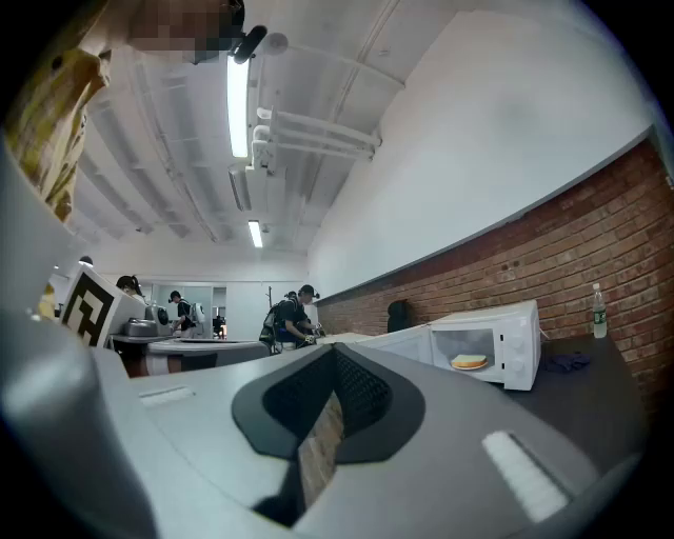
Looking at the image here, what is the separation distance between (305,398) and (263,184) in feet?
7.835

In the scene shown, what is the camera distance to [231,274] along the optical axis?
168.48 inches

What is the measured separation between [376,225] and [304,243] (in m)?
3.393

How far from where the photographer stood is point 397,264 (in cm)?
135.9

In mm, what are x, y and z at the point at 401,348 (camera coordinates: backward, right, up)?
(-597, 272, -347)

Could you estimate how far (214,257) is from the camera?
422.2cm

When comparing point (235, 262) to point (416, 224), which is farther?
point (235, 262)

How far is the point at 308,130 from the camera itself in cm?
158.2

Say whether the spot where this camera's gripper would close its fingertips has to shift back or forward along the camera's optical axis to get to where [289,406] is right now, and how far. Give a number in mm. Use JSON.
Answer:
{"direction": "back", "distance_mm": 49}

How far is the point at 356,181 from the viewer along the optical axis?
6.694 ft

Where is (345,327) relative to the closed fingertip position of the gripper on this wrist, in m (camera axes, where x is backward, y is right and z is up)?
(-2.656, 0.170, -1.058)

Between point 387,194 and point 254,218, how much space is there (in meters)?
3.002

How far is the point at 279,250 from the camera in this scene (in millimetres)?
4967

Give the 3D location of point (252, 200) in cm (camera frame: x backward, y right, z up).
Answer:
(-217.5, -130.2, 101.7)

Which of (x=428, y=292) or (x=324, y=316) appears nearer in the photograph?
(x=428, y=292)

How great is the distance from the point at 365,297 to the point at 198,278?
4.926m

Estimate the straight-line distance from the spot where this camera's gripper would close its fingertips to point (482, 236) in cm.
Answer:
115.5

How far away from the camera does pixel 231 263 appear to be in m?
4.358

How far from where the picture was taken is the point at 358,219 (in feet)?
6.654

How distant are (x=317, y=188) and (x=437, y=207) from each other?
2181 mm

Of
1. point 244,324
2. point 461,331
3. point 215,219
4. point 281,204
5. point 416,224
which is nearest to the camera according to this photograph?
point 461,331

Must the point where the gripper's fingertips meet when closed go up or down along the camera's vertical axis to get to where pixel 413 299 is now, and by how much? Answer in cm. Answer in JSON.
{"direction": "down", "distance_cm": 24.6}

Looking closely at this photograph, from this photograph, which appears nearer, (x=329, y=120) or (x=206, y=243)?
(x=329, y=120)

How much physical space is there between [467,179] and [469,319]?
80.9cm

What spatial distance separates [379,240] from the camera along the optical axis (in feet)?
5.286

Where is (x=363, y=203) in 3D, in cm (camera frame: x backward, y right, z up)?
(-188.8, 33.5, 78.5)

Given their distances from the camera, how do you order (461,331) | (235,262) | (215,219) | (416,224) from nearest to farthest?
(461,331), (416,224), (215,219), (235,262)
